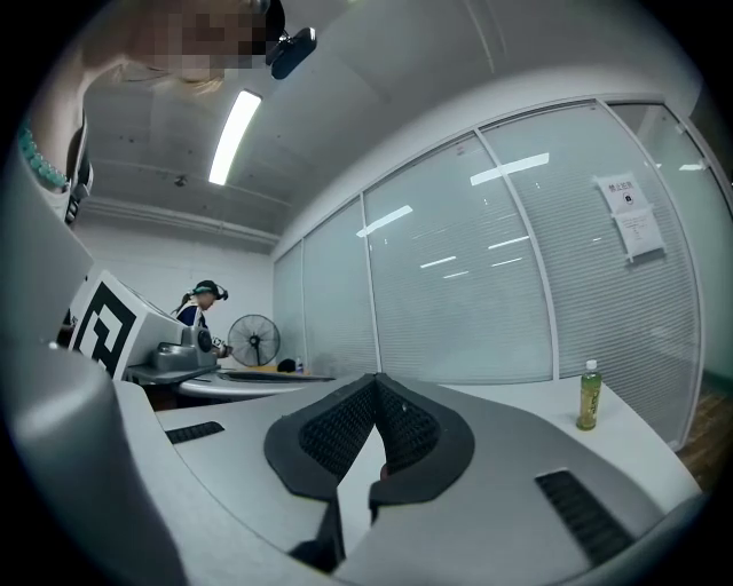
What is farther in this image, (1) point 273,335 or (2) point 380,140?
(1) point 273,335

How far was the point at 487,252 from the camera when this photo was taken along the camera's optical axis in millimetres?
804

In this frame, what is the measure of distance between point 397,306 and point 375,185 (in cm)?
105.3

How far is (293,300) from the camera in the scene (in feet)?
6.800

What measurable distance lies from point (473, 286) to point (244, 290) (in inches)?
116.15

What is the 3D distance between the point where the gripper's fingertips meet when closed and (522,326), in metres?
0.931

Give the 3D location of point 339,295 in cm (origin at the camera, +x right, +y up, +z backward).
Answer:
(-27.3, -5.1, -150.0)

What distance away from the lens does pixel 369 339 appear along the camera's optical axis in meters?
1.243

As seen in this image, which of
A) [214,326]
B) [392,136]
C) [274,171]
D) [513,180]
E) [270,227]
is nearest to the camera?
[513,180]

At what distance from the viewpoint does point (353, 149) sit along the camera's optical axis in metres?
1.636

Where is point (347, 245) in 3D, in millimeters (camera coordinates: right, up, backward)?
(-206, 399, -1503)

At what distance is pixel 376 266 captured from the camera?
4.184 ft

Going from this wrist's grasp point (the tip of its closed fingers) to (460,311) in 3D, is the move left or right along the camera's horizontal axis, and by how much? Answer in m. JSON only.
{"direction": "right", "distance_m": 0.498}

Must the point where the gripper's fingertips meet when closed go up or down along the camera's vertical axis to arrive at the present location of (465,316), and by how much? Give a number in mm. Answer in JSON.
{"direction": "down", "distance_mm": 89}

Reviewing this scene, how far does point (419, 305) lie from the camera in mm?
1032

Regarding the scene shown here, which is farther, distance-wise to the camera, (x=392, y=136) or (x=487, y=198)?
(x=392, y=136)

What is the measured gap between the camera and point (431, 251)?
101.4 cm

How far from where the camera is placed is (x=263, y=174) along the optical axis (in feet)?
7.134

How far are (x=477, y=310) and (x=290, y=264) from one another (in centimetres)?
224.7

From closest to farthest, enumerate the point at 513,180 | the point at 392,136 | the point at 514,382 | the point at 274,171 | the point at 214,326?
1. the point at 514,382
2. the point at 513,180
3. the point at 392,136
4. the point at 214,326
5. the point at 274,171

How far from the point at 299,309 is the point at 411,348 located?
144.1 cm

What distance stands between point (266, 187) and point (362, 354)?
304.2cm

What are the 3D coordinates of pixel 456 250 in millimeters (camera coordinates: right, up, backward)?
(491, 230, -915)

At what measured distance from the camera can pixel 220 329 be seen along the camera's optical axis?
199.1cm

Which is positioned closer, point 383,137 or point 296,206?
point 383,137

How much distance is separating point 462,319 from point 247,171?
3356 millimetres

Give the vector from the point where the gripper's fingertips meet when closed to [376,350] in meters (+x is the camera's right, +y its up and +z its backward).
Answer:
(0.047, -0.382, -1.087)
